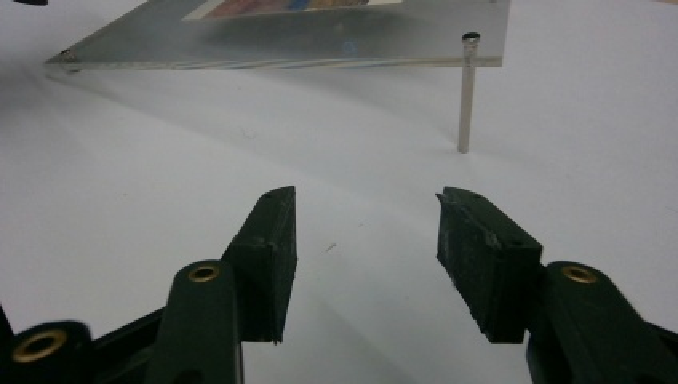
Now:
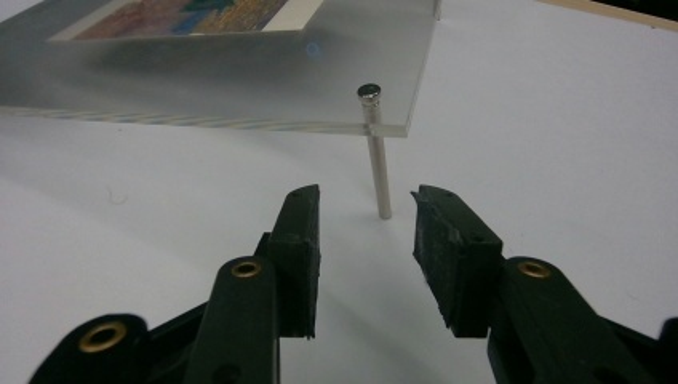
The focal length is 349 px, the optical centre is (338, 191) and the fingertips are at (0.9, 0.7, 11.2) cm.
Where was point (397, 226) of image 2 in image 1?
[475, 159]
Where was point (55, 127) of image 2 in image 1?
[188, 86]
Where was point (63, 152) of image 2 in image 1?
[199, 103]
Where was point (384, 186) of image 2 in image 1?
[467, 122]
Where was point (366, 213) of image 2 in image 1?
[445, 149]
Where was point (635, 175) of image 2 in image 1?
out of view
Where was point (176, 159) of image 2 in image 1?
[289, 108]
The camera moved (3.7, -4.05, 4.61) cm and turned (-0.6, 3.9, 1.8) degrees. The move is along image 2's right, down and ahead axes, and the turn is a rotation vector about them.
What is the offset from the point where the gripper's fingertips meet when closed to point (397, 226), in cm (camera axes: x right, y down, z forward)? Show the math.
Match in image 1: (475, 159)
Lens distortion: small
Corrected for the turn = (475, 159) rotated by (0.6, -3.9, -1.8) degrees = (447, 152)
Disparity in y = 152 - 226 = -74 px
Pixels from centre = 152 - 191 = -39 px
Depth = (focal length * move down - pixels from centre * move ahead) / disparity = (349 * (-4.05) - (-39) * 4.61) / (-74) = (-1413.45 - (-179.79)) / (-74) = -1233.66 / (-74) = 16.7 cm
Right of the camera = (x - centre x) * depth / focal length = (397 - 338) * 16.7 / 349 = 2.8 cm
Down from the camera = (y - centre y) * depth / focal length = (226 - 191) * 16.7 / 349 = 1.7 cm
From the fingertips = (right, down, depth) - fingertips = (2.8, 1.7, 16.7) - (0.9, 0.7, 11.2) = (1.9, 1.0, 5.5) cm
If I closed now, would that point be between the fingertips? no
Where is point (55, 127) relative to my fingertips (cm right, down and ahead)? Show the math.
Match in image 1: (188, 86)
Lens distortion: small
Corrected for the turn = (188, 86) rotated by (0.6, -3.9, -1.8) degrees = (155, 84)
Disparity in x = 155 - 55 = 100 px
Pixels from centre = 155 - 338 = -183 px
Depth = (focal length * move right - pixels from centre * move ahead) / disparity = (349 * 3.7 - (-183) * 4.61) / 100 = (1291.3 - (-843.63)) / 100 = 2134.93 / 100 = 21.3 cm
Right of the camera: about -17.5 cm
Down from the camera: about -4.0 cm
From the fingertips = (right, down, depth) - fingertips = (-17.5, -4.0, 21.3) - (0.9, 0.7, 11.2) = (-18.4, -4.7, 10.1) cm
If I closed now, would that point be between the fingertips? no
